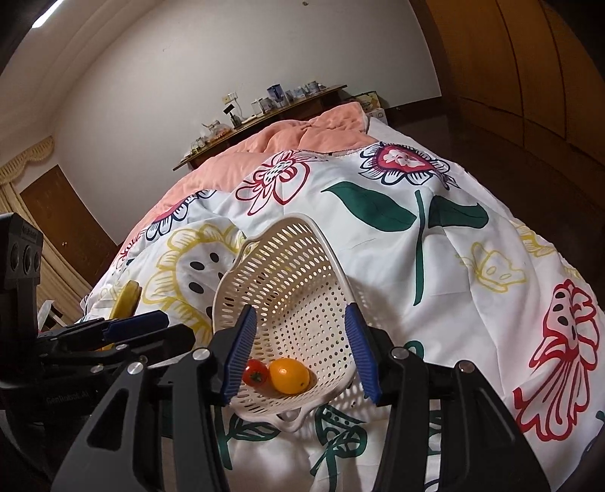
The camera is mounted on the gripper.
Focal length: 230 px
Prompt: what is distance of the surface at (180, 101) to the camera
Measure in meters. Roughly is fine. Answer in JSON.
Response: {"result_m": 2.11}

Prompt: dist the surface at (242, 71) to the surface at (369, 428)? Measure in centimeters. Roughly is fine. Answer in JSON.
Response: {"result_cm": 294}

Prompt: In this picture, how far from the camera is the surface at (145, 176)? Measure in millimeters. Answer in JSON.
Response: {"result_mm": 2632}

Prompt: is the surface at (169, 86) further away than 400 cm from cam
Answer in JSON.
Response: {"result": false}

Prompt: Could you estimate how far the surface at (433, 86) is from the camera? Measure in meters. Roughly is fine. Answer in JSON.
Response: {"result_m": 2.16}

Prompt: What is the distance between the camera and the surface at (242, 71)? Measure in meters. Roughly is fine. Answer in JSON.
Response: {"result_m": 2.01}

